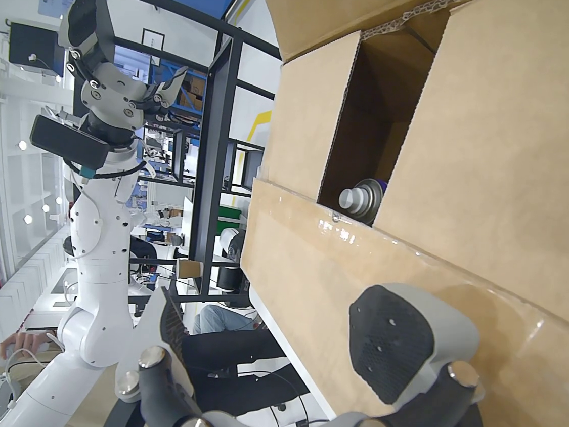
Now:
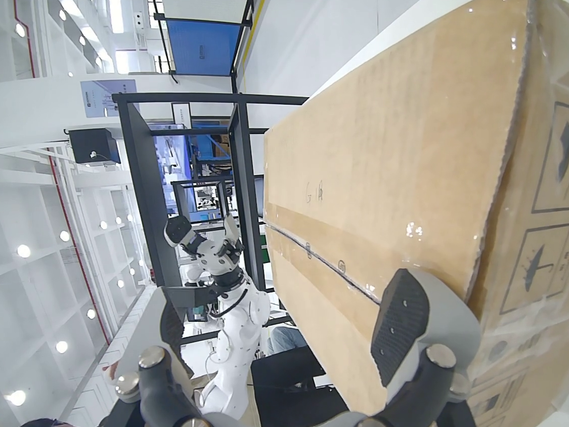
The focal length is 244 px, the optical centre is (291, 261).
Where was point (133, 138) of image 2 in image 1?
hidden
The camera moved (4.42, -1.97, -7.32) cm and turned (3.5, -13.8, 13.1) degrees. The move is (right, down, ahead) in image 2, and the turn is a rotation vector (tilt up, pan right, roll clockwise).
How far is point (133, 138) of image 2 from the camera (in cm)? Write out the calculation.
Same point in image 1: hidden, so can't triangulate
Estimated depth: about 69.6 cm
